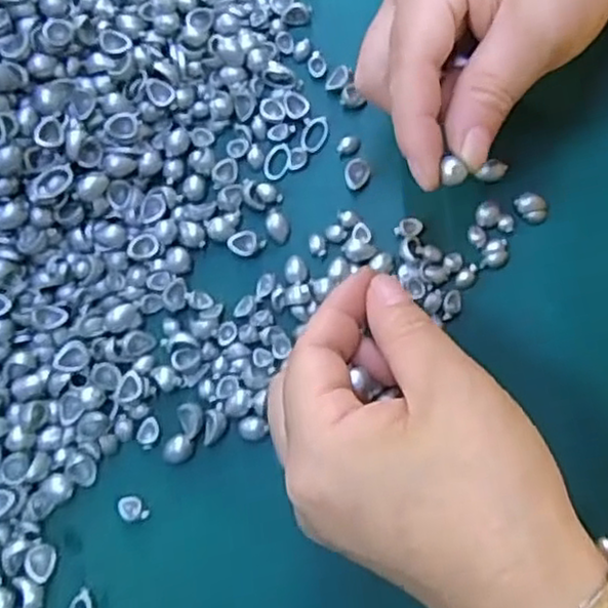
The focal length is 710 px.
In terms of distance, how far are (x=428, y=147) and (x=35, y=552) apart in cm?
20.1

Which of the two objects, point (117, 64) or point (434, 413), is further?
point (117, 64)

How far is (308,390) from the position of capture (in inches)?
8.43

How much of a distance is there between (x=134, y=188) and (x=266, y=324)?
0.078m

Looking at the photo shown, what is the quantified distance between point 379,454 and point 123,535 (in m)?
0.131

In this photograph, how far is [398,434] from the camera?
0.200 metres

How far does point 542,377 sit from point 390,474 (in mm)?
112

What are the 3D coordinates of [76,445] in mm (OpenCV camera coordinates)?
(-82, 50, 287)

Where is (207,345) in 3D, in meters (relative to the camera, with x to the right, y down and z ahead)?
(-0.036, 0.015, 0.287)

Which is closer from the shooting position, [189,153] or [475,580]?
[475,580]

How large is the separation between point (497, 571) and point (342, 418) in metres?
0.055

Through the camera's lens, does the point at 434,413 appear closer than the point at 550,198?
Yes

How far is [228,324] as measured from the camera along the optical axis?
29.0 centimetres

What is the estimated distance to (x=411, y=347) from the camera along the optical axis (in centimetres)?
21.6

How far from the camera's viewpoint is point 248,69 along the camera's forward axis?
30.2 cm

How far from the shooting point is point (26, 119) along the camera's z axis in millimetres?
283

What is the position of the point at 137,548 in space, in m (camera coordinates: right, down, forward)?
(-0.058, 0.087, 0.285)

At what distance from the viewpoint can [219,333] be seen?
288mm

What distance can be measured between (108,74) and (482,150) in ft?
0.516

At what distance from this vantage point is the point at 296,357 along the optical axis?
225 mm

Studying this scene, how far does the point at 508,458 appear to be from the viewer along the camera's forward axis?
7.58 inches
